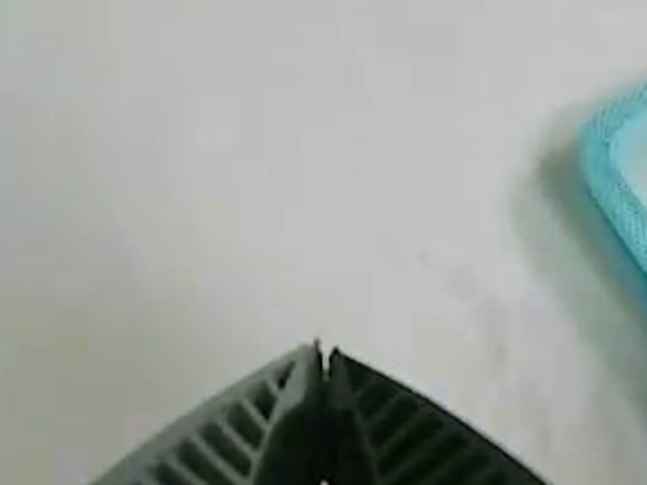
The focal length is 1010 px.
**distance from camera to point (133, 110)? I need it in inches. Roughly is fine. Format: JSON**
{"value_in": 12}

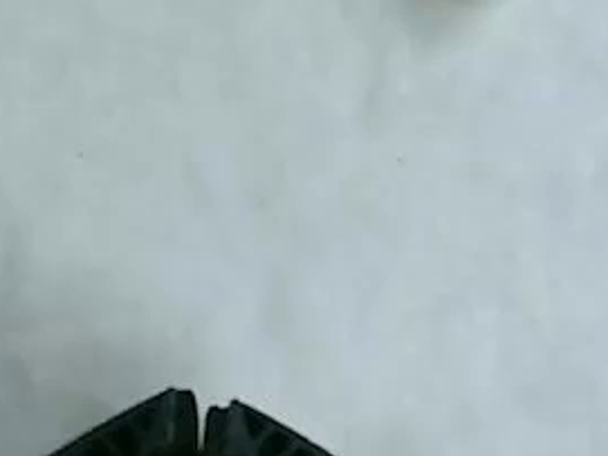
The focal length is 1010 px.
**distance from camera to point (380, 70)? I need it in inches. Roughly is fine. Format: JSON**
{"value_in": 6}

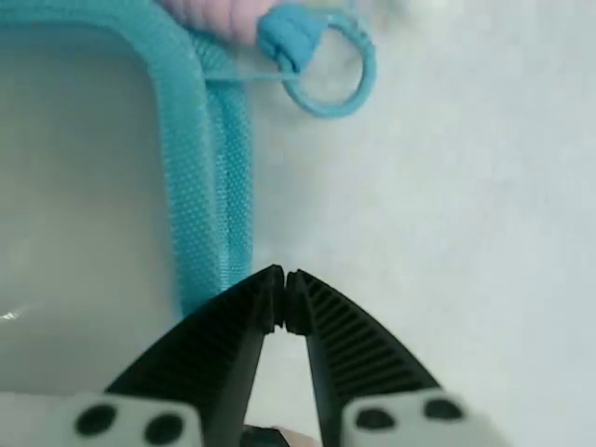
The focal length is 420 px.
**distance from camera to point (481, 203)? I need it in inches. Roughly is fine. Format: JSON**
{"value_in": 6}

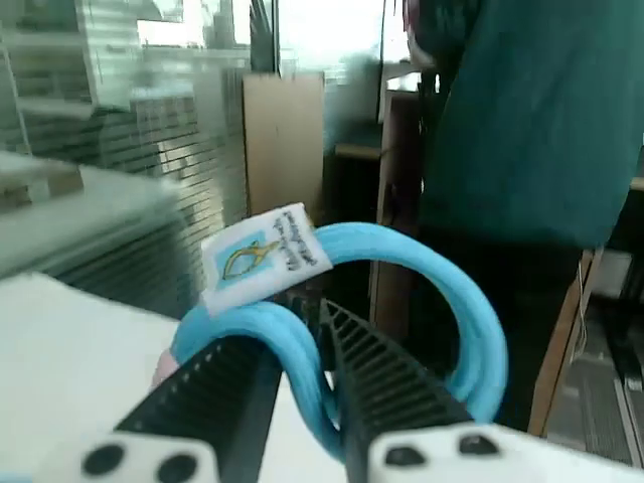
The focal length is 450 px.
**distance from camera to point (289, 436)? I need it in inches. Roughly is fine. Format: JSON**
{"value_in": 17}

